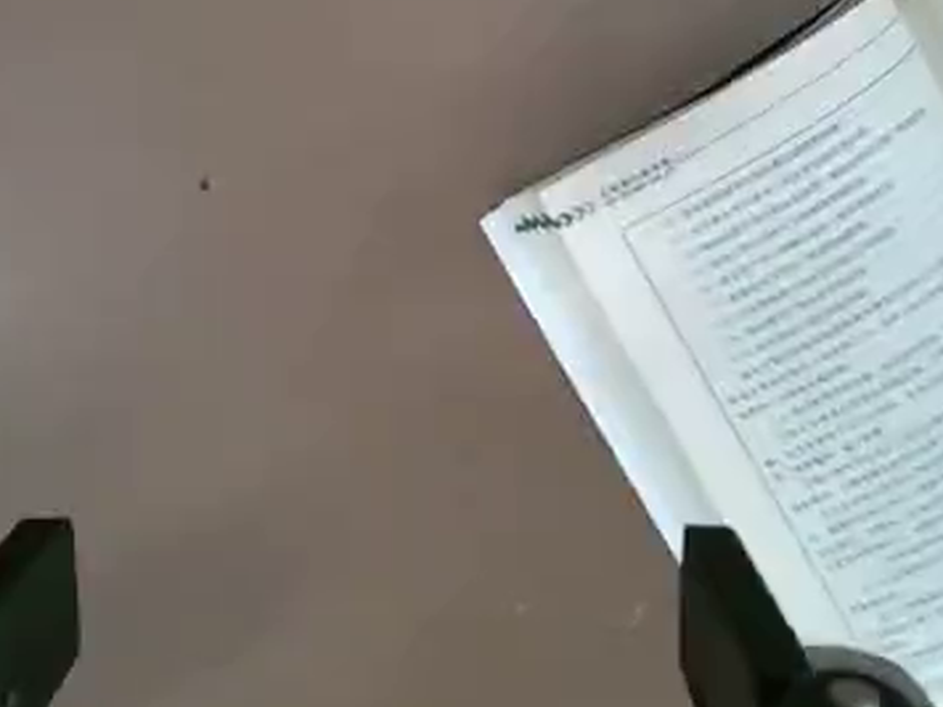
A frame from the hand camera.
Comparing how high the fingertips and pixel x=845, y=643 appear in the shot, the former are higher.
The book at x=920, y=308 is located 24.9 centimeters from the end effector's fingertips.
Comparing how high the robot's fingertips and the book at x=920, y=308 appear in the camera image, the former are lower.
